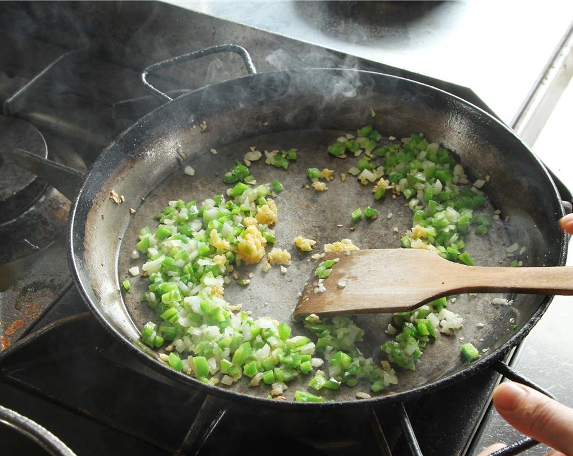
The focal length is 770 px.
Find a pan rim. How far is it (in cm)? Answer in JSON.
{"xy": [270, 401], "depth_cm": 45.2}
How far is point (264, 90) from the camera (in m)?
0.650
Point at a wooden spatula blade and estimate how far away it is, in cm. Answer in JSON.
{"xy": [377, 282], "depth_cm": 52.7}
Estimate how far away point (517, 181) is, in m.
0.592
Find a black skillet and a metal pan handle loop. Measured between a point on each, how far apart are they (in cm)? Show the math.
Black skillet: at (313, 211), depth ≈ 61.1 cm
Metal pan handle loop: at (193, 57), depth ≈ 64.0 cm
Difference in the image plane ≈ 16.3 cm
Depth difference = 64.0 - 61.1 = 2.9 cm
Total distance = sqrt(difference in the image plane^2 + depth difference^2) = sqrt(16.3^2 + 2.9^2) = 16.6 cm
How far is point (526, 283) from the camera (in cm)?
48.4
